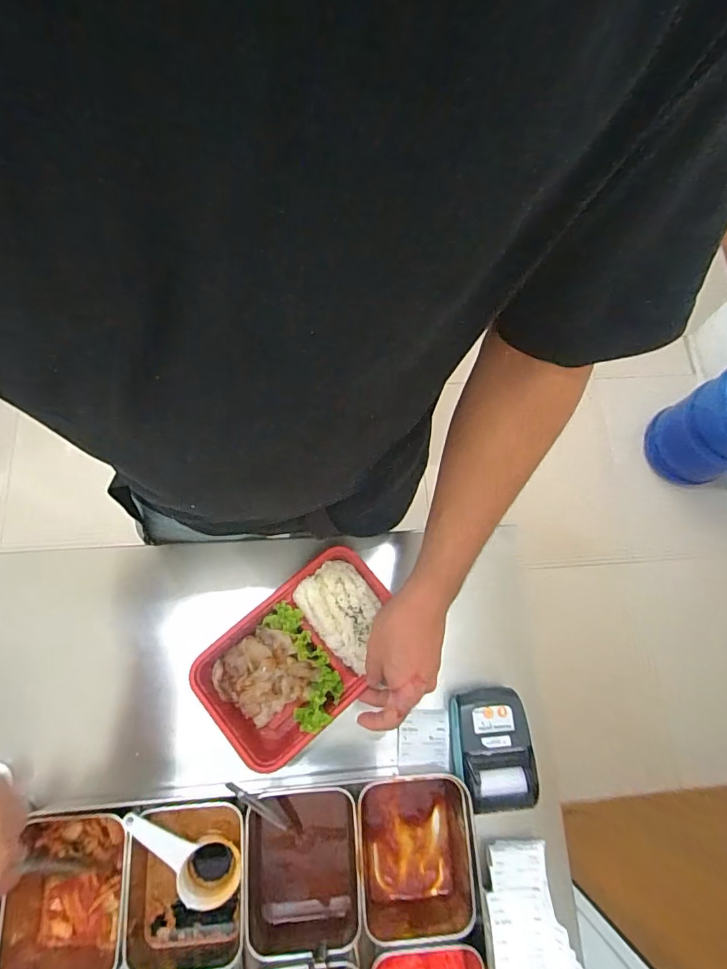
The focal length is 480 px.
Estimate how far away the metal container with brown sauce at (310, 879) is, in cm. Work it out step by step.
Edge pixels: (294, 792), (303, 963)
Physical size ≈ 16.7 cm
Size in the image = √((303 - 294)² + (963 - 792)²) = 171 px
Distance from the camera = focal length · physical size / size in the image = 480 · 16.7 / 171 = 46.9 cm
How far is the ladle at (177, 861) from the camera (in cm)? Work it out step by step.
Edge pixels: (124, 828), (241, 861)
Physical size ≈ 11.4 cm
Size in the image = √((241 - 124)² + (861 - 828)²) = 122 px
Distance from the camera = focal length · physical size / size in the image = 480 · 11.4 / 122 = 44.9 cm
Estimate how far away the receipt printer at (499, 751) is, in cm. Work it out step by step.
Edge pixels: (483, 686), (500, 812)
Physical size ≈ 13.3 cm
Size in the image = √((500 - 483)² + (812 - 686)²) = 127 px
Distance from the camera = focal length · physical size / size in the image = 480 · 13.3 / 127 = 50.3 cm
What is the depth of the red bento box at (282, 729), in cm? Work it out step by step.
Edge pixels: (218, 729), (386, 588)
Physical size ≈ 23.6 cm
Size in the image = √((386 - 218)² + (729 - 588)²) = 219 px
Distance from the camera = focal length · physical size / size in the image = 480 · 23.6 / 219 = 51.7 cm
